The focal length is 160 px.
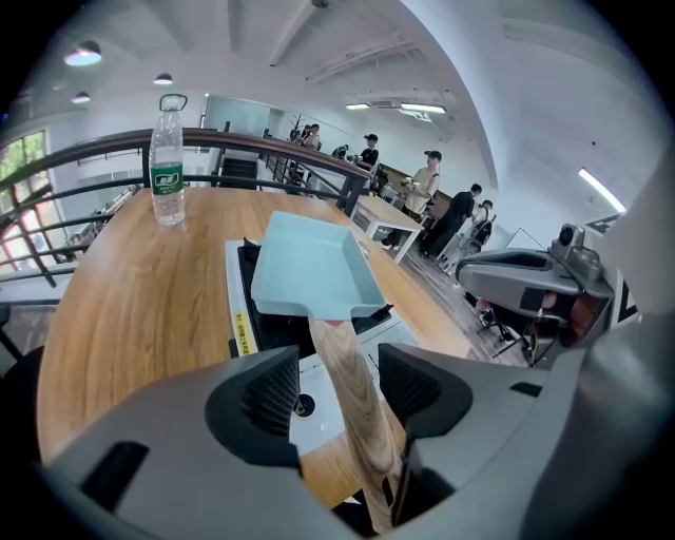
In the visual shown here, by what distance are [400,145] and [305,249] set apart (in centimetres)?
544.5

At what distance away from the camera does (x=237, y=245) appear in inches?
10.26

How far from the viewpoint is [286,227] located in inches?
10.95

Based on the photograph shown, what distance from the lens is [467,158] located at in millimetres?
2739

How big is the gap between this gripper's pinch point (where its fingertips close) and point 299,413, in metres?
0.10

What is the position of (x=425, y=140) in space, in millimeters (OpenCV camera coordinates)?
(2397, -3518, 3342)

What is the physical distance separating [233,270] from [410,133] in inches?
221.11

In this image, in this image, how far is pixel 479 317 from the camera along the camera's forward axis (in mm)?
2129

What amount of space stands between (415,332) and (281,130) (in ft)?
22.08

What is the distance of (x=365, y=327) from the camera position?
0.742 feet

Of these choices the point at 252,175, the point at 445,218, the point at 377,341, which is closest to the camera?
the point at 377,341

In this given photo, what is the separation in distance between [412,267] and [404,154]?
3612 millimetres

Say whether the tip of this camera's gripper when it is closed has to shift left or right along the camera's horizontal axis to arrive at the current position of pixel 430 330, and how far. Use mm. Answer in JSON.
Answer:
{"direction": "right", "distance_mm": 250}

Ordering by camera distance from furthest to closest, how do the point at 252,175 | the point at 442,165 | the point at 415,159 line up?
1. the point at 252,175
2. the point at 415,159
3. the point at 442,165

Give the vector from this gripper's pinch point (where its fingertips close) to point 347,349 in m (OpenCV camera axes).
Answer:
(0.000, 0.016, 0.018)

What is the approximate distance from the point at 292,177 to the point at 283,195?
6.079 ft

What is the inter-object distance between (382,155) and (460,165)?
92.58 inches

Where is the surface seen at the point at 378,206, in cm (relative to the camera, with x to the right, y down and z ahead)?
(39.0, -61.2, 146.6)

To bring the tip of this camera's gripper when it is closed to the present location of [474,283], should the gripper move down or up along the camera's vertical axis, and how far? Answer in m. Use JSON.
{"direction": "up", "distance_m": 0.042}

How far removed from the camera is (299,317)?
20.0 centimetres

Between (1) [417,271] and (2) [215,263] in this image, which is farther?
(1) [417,271]

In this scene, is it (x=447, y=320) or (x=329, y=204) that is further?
(x=329, y=204)

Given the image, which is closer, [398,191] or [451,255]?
[451,255]

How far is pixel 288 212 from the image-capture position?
23.96 inches

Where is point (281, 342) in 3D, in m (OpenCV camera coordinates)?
(-0.066, 0.085, 0.169)

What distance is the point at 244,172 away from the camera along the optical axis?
412.6 centimetres

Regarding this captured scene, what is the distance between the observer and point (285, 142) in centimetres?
68.4
